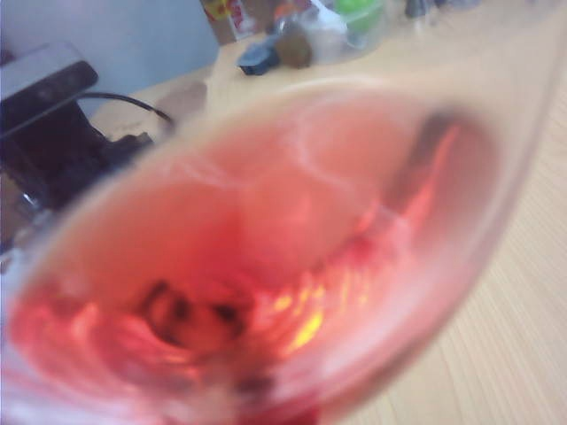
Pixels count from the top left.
How far from the camera would you say the spot at [469, 332] is? In millimetres, please. Format: JSON
Answer: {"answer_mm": 287}
Distance of the spot at [430, 352] from the lens? In millimetres, please. Format: JSON
Answer: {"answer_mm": 285}
Checking: how far is the spot at [484, 308] from my camera right now? In millimetres, please. Format: JSON
Answer: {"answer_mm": 297}
How far does the spot at [534, 209] lie from the point of view of this shot? In millimetres, please. Format: JSON
Answer: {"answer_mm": 352}
Could you estimate how far the spot at [463, 60] is from the camera? In millimetres, please. Format: JSON
Answer: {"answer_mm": 627}
Need the closer of the spot at [454, 19] and the spot at [530, 367] to the camera. Format: JSON
Answer: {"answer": "spot at [530, 367]"}
